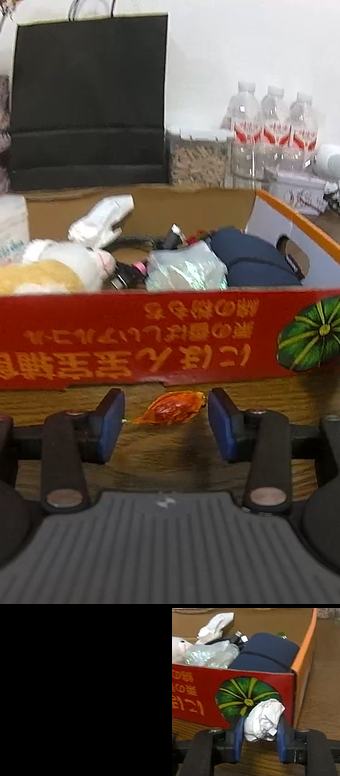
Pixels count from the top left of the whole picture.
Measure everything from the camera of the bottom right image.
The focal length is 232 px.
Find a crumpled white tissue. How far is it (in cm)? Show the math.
Location: (263, 719)
Edges: (255, 741), (270, 698)
Size in the image = √((270 − 255)² + (741 − 698)²) = 46 px
True size ≈ 2.7 cm
Distance = focal length × true size / size in the image = 232 × 2.7 / 46 = 13.6 cm
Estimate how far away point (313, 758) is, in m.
0.073
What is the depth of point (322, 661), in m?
0.347
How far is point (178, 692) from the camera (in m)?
0.210
